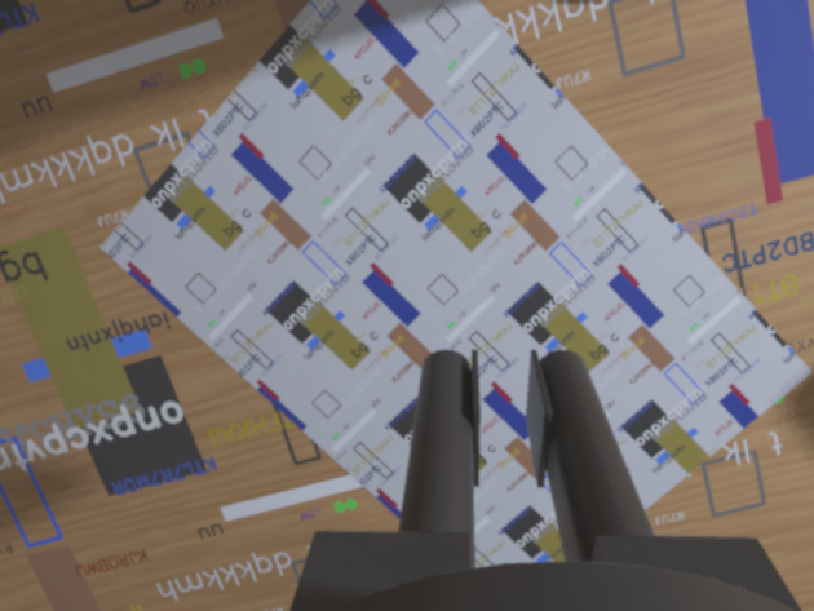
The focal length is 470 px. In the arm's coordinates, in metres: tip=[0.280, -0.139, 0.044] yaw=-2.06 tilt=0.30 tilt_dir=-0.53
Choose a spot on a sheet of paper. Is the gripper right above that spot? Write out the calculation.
Sheet of paper: pixel (443, 238)
Where the gripper would land: (481, 310)
Error right in the picture ≈ -0.019 m
Error up in the picture ≈ 0.035 m
Picture right, in the arm's axes = (cos(yaw), sin(yaw)) = (cos(-2.06), sin(-2.06)) = (-0.470, -0.883)
Picture up, in the arm's axes = (-sin(yaw), cos(yaw)) = (0.883, -0.470)
Move = error right × picture right + error up × picture up = -0.019 × (-0.470, -0.883) + 0.035 × (0.883, -0.470) = (0.040, 0.000) m
Goal = tip + move = (0.280, -0.139) + (0.040, 0.000) = (0.320, -0.139) m
Distance to move = √(0.040² + 0.000²) = 0.040 m
Lined up (within 0.02 m)? 0.040 ≥ 0.02, so no
